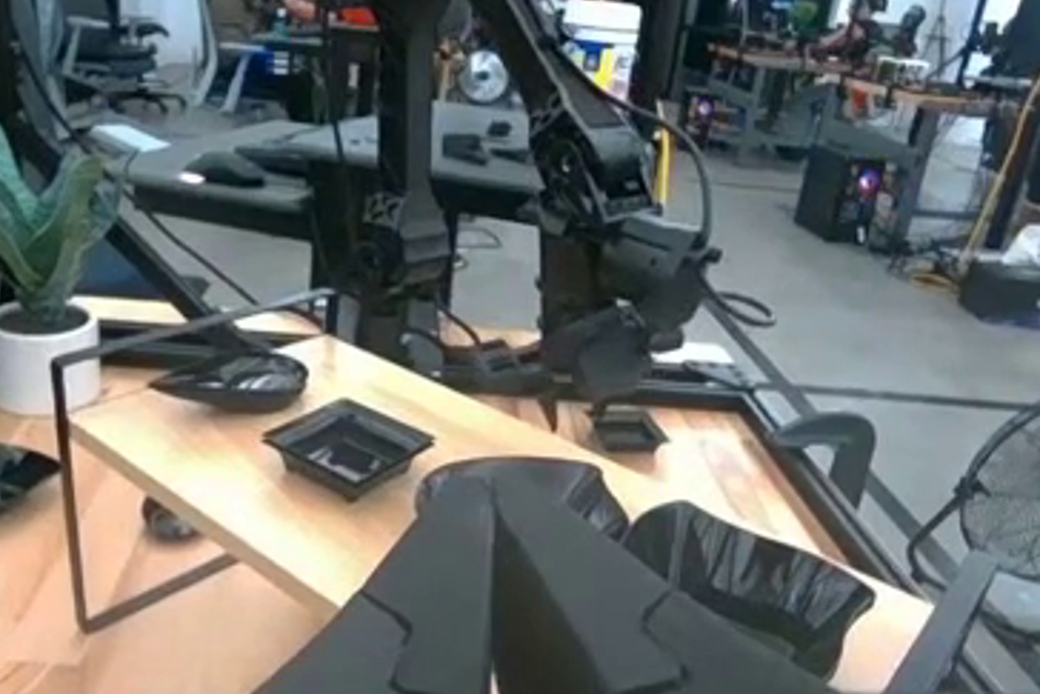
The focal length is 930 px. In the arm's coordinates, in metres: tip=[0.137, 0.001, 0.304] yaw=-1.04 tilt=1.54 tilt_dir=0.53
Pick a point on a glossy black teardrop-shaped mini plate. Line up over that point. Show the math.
Glossy black teardrop-shaped mini plate: pixel (250, 381)
Going straight down, the gripper lands: below the image
Offset right in the image ≈ -0.083 m
Offset up in the image ≈ 0.374 m
Image right, in the arm's axes = (cos(yaw), sin(yaw)) = (cos(-1.04), sin(-1.04)) = (0.506, -0.862)
Image up, in the arm's axes = (-sin(yaw), cos(yaw)) = (0.862, 0.506)
Move = offset right × image right + offset up × image up = -0.083 × (0.506, -0.862) + 0.374 × (0.862, 0.506) = (0.280, 0.261) m
Target = tip + move = (0.137, 0.001) + (0.280, 0.261) = (0.417, 0.262) m
Length of the move = √(0.280² + 0.261²) = 0.383 m
Lined up before moving (within 0.02 m)? 0.383 ≥ 0.02, so no
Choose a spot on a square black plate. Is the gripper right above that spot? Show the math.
Square black plate: pixel (344, 446)
Going straight down, the gripper lands: below the image
Offset right in the image ≈ -0.027 m
Offset up in the image ≈ 0.312 m
Image right, in the arm's axes = (cos(yaw), sin(yaw)) = (cos(-1.04), sin(-1.04)) = (0.506, -0.862)
Image up, in the arm's axes = (-sin(yaw), cos(yaw)) = (0.862, 0.506)
Move = offset right × image right + offset up × image up = -0.027 × (0.506, -0.862) + 0.312 × (0.862, 0.506) = (0.255, 0.181) m
Target = tip + move = (0.137, 0.001) + (0.255, 0.181) = (0.392, 0.182) m
Length of the move = √(0.255² + 0.181²) = 0.313 m
Lined up (within 0.02 m)? 0.313 ≥ 0.02, so no
